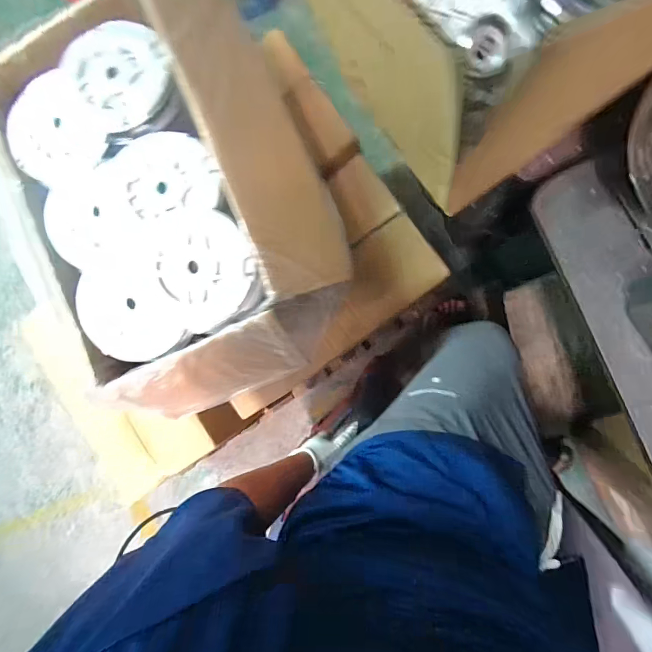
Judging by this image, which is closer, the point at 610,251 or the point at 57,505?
the point at 610,251

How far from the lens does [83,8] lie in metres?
0.458

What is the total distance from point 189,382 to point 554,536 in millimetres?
479

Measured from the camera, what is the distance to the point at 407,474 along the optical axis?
42.7 cm

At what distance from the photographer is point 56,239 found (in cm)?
46.8

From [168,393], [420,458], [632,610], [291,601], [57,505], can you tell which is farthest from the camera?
[57,505]

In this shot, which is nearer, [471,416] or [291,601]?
[291,601]

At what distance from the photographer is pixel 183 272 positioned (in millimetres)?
437

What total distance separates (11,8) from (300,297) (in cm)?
198.2

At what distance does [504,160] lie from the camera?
50.0 cm

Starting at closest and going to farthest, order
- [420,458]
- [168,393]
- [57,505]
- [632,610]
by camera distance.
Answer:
[632,610]
[420,458]
[168,393]
[57,505]

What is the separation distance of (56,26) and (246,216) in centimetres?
34.5

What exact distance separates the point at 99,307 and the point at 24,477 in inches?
60.56

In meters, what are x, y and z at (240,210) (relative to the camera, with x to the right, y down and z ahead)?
(-0.099, -0.134, 0.428)

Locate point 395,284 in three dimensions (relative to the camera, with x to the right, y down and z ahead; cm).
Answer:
(11.4, -6.7, 60.5)

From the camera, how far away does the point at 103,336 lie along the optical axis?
1.509 ft

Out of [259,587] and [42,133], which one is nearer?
[259,587]

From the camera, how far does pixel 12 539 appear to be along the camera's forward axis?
1491 mm

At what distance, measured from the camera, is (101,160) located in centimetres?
45.8

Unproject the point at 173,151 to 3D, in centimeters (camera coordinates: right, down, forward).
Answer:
(-18.6, -21.3, 45.1)

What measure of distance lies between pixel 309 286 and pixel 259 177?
0.472 ft

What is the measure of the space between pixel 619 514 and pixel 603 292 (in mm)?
659

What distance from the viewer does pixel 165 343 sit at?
46.4 centimetres
